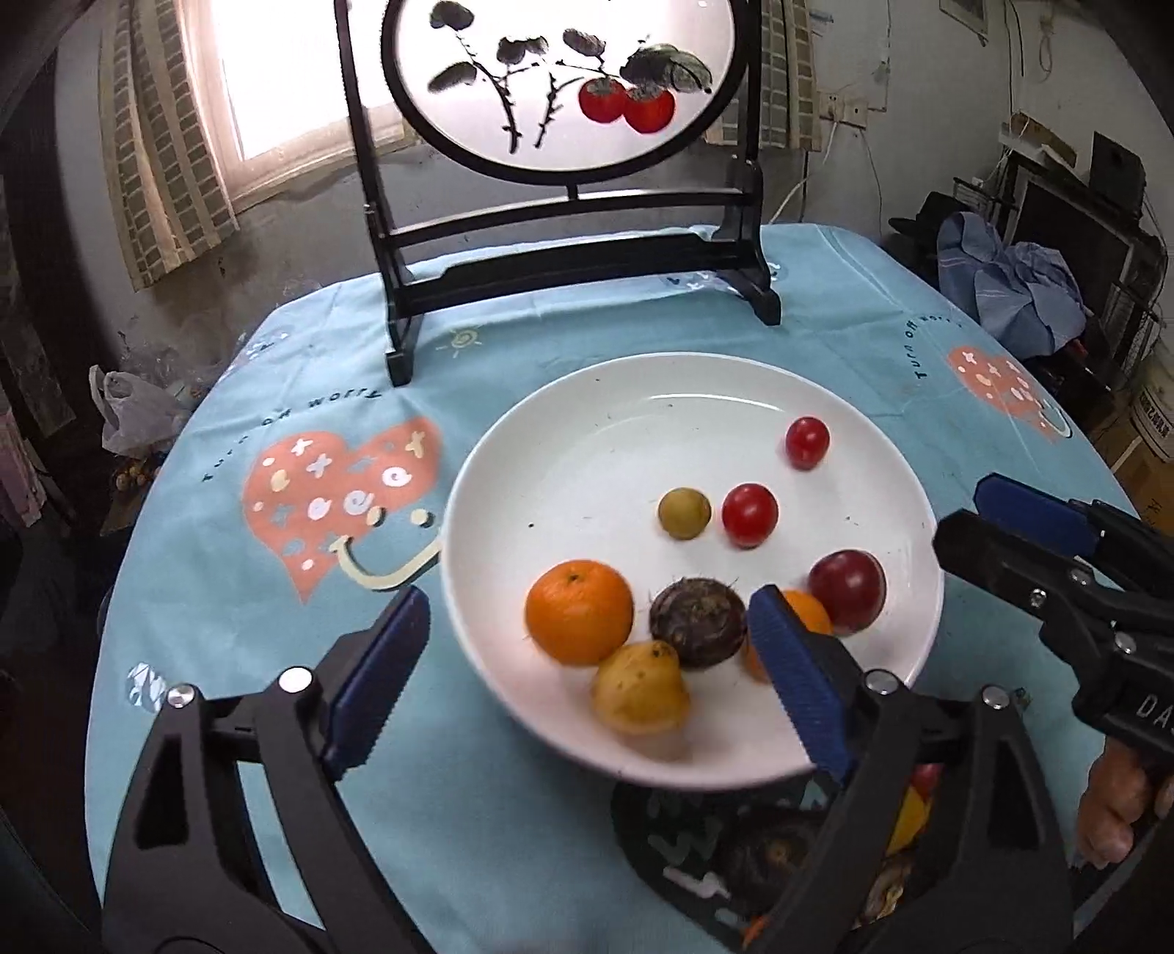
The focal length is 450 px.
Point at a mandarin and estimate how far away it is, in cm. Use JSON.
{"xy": [579, 609], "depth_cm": 16.7}
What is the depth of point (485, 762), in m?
0.159
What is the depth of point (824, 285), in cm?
42.9
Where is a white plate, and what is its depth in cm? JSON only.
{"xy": [587, 456], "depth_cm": 27.1}
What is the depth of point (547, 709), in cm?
15.4
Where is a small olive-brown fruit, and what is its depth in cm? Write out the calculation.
Pixel: (684, 514)
Edges: (665, 532), (703, 494)
Size in pixels = √((703 - 665)² + (532 - 494)²) = 54 px
True size ≈ 2.7 cm
Distance = focal length · true size / size in pixels = 450 · 2.7 / 54 = 22.5 cm
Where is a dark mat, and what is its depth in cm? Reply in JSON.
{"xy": [660, 837], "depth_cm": 13.0}
